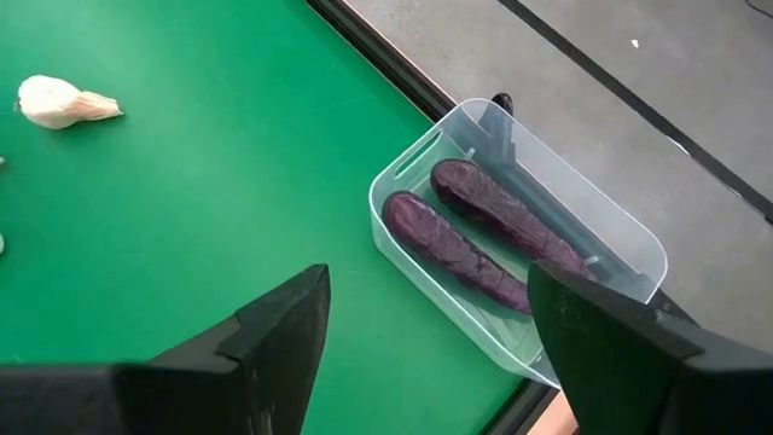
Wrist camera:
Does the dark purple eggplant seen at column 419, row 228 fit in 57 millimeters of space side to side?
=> yes
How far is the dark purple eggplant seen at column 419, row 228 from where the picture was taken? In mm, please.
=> It's about 308 millimeters away.
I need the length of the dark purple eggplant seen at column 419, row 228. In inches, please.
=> I'd put the dark purple eggplant seen at column 419, row 228 at 5.4 inches.
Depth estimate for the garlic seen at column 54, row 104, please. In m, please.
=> It's roughly 0.321 meters from the lens.
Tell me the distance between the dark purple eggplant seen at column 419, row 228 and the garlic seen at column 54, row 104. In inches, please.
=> Around 12.6 inches.
